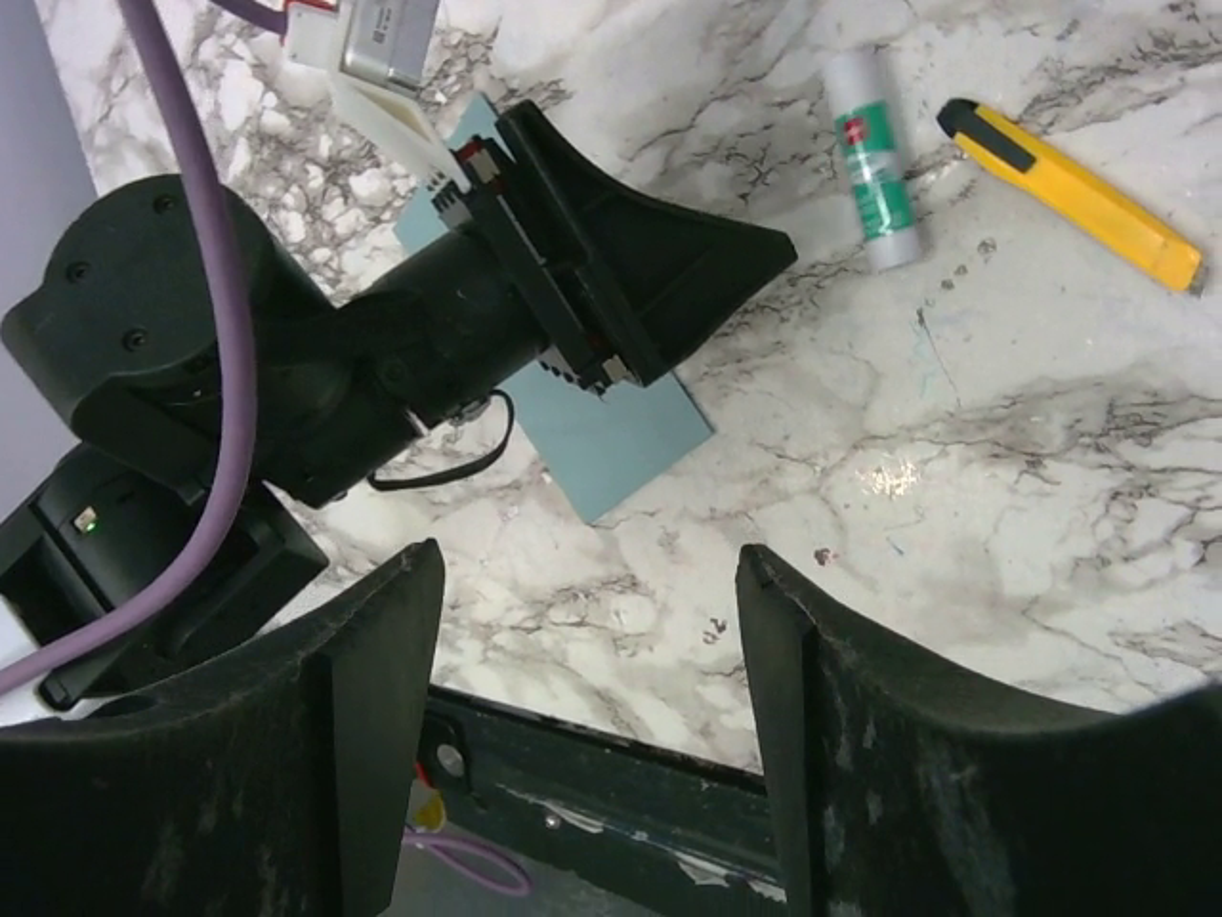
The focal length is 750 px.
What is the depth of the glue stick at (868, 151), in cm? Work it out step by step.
True size ≈ 8.4 cm
Endpoints: (846, 52), (895, 264)
Size in the image = √((895 - 846)² + (264 - 52)²) = 218 px
Depth = focal length · true size / size in the image = 750 · 8.4 / 218 = 28.9 cm
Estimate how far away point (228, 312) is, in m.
0.175
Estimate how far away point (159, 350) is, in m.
0.179
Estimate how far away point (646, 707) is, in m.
0.467
